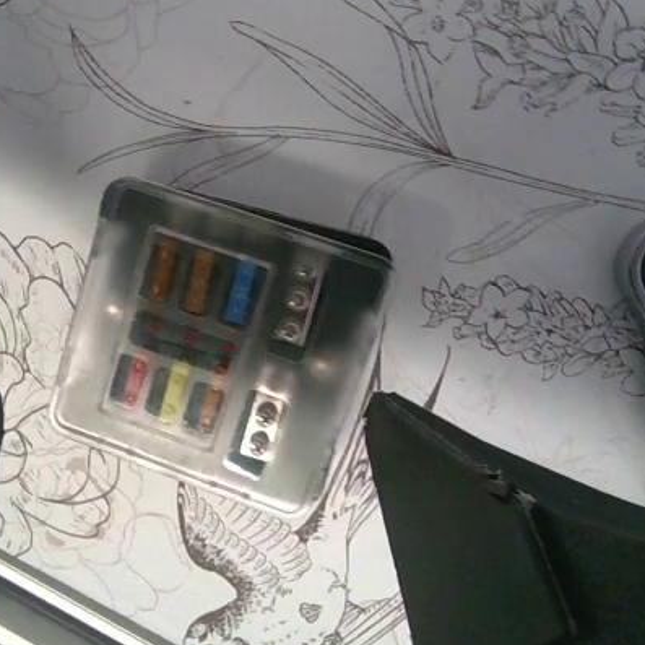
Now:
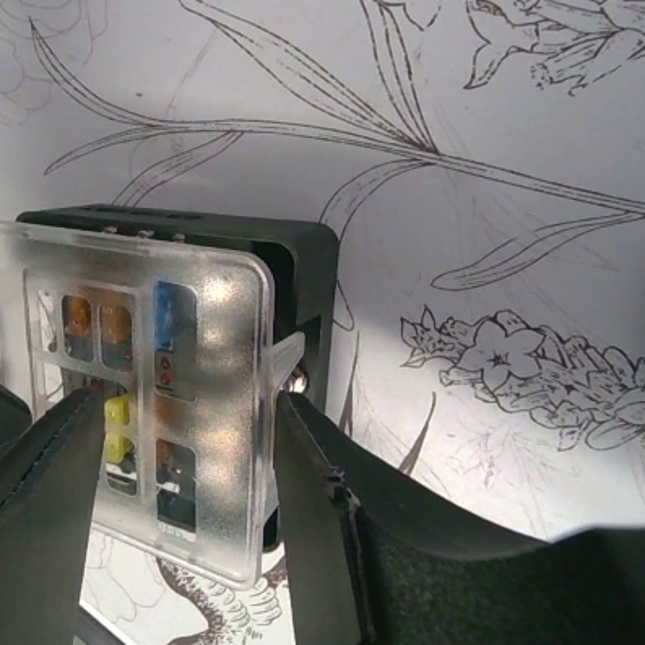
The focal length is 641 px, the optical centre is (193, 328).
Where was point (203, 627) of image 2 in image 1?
[231, 597]
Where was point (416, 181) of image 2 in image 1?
[435, 178]
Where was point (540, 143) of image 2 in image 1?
[526, 150]
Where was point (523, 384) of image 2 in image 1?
[516, 332]
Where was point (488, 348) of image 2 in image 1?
[490, 306]
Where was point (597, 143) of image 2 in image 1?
[565, 151]
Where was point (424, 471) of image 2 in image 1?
[441, 413]
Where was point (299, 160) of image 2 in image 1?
[338, 161]
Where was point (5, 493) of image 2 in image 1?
on the gripper
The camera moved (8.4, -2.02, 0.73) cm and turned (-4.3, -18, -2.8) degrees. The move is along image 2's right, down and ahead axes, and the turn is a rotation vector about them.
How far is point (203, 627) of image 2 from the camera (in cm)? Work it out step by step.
In image 1: (231, 597)
Lens distortion: small
With the camera's turn undone = (231, 597) rotated by (4.3, 18, 2.8) degrees = (427, 564)
Parallax in x = 427 - 203 = 224 px
Pixels from centre = 427 - 193 = 234 px
Depth = (focal length * move right - pixels from centre * move ahead) / parallax = (641 * 8.4 - 234 * 0.73) / 224 = (5384.4 - 170.82) / 224 = 5213.58 / 224 = 23.3 cm
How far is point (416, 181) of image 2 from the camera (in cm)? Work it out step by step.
In image 1: (435, 178)
Lens distortion: small
With the camera's turn undone = (435, 178) rotated by (4.3, 18, 2.8) degrees = (727, 110)
Parallax in x = 727 - 416 = 311 px
Pixels from centre = 727 - 193 = 534 px
Depth = (focal length * move right - pixels from centre * move ahead) / parallax = (641 * 8.4 - 534 * 0.73) / 311 = (5384.4 - 389.82) / 311 = 4994.58 / 311 = 16.1 cm
